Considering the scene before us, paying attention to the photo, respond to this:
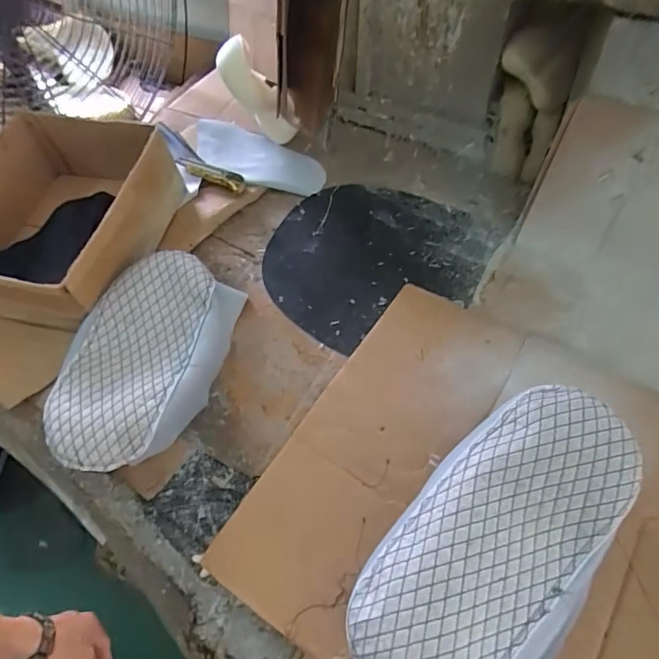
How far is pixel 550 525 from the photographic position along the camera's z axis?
47.3 centimetres

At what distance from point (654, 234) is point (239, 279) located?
640 mm

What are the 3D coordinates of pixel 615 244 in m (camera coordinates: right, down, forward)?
(0.448, -0.133, 0.798)

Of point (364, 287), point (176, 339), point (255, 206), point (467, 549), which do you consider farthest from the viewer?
point (255, 206)

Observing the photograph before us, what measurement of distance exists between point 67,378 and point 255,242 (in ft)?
1.203

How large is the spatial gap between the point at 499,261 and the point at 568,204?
0.133 m

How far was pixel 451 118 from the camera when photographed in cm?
96.6

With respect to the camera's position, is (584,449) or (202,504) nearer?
(584,449)

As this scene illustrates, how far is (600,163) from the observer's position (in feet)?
2.486

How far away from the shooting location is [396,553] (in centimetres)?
47.5

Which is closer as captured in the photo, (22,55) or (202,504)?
(202,504)

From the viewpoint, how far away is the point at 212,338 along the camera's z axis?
2.317 feet

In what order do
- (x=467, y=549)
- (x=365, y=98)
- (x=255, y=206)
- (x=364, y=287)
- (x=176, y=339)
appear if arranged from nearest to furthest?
1. (x=467, y=549)
2. (x=176, y=339)
3. (x=364, y=287)
4. (x=255, y=206)
5. (x=365, y=98)

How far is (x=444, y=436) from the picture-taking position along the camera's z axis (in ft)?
2.204

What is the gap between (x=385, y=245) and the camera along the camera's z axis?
34.16 inches

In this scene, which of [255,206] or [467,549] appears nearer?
[467,549]

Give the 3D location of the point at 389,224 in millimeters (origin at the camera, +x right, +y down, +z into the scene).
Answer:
(105, -183, 890)

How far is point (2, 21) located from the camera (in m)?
0.882

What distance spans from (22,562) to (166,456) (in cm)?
93.1

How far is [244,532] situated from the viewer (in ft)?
2.056

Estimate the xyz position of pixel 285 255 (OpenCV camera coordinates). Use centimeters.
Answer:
(-7.2, -12.2, 83.6)

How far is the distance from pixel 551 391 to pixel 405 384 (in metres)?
0.233

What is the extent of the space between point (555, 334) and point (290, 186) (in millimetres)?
514
